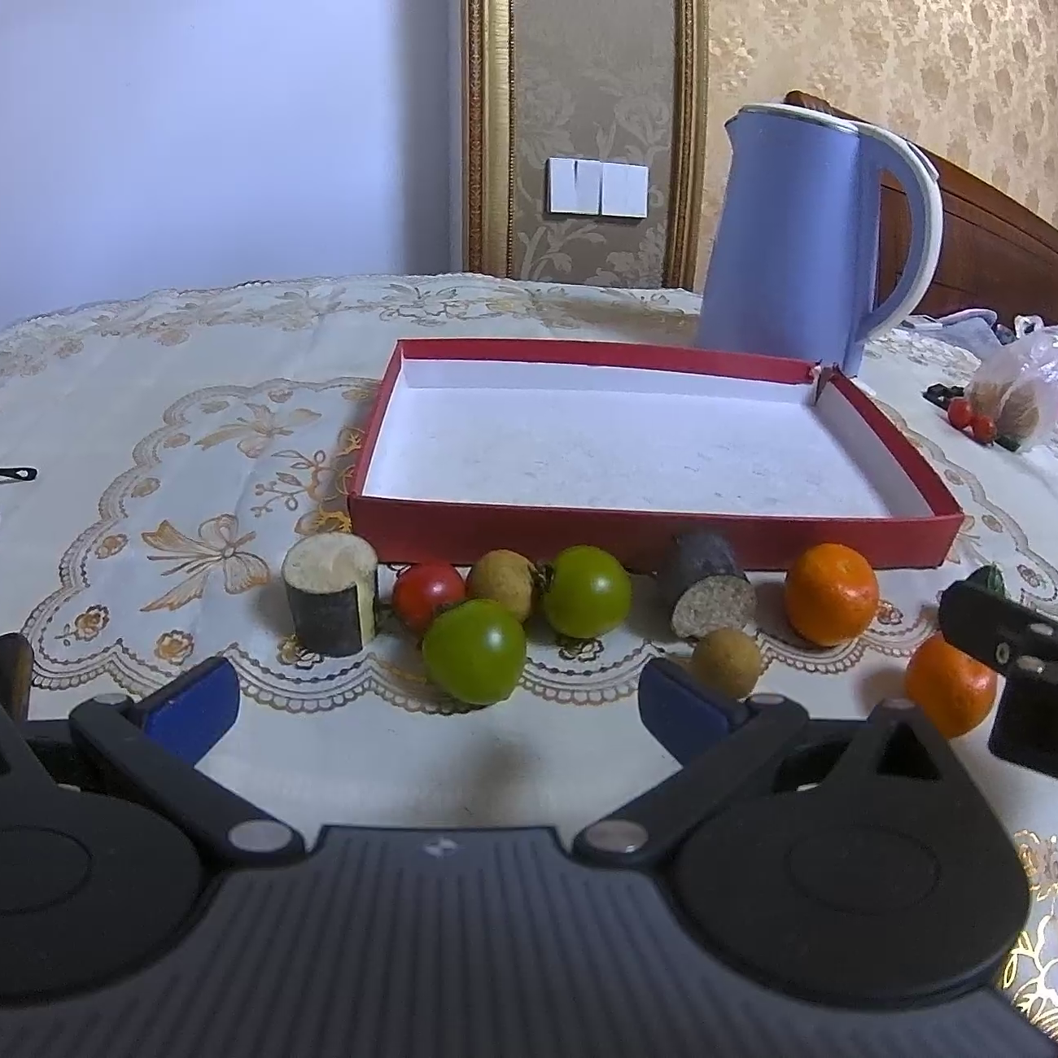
Q: If the gripper is at the image centre, which way, right or left, must it move in the image to reach the blue electric kettle?
A: Right
Q: Placing a thin print of this photo face down on a lightbox and looking down through the paper, which side would the blue electric kettle appear on: left or right?
A: Left
